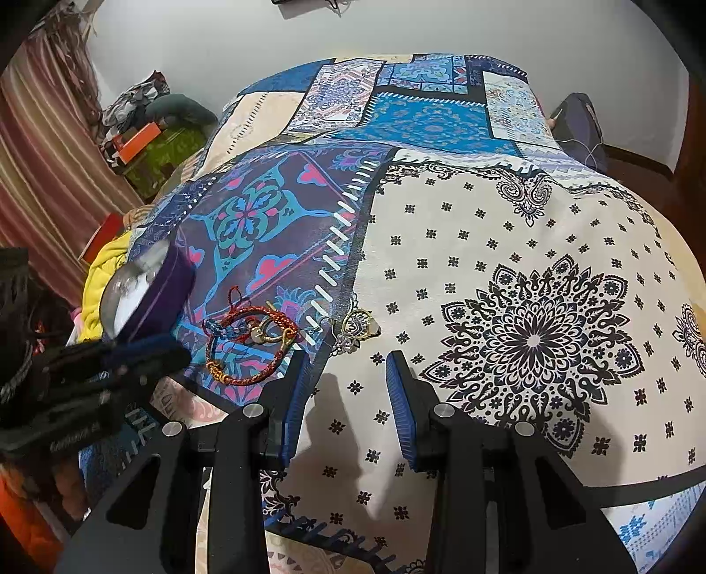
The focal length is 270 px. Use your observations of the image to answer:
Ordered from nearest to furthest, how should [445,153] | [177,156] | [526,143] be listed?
[445,153]
[526,143]
[177,156]

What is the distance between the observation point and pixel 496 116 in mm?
357

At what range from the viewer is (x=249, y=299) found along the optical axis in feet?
0.598

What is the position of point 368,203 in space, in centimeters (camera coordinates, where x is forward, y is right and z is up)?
(17.8, 1.7, 6.0)

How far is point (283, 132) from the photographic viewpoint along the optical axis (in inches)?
18.78

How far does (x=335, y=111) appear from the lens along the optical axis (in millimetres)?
460

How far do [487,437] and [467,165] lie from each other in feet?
0.627

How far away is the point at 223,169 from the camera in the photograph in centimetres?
29.7

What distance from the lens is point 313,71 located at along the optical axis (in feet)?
1.743

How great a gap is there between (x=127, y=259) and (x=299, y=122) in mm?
422

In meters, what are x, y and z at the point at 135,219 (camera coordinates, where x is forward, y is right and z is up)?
(0.792, -0.800, 0.280)

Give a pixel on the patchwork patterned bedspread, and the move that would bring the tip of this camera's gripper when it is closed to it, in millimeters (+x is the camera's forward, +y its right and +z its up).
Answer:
[485, 247], offset (18, 84, 64)

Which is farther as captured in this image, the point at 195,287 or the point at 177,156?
the point at 177,156

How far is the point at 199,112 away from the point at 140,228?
136.8 centimetres

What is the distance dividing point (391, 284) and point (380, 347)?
0.038 metres

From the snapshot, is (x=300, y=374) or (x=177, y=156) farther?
(x=177, y=156)

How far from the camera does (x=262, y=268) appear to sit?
0.618 ft

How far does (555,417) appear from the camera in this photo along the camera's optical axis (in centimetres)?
6.8
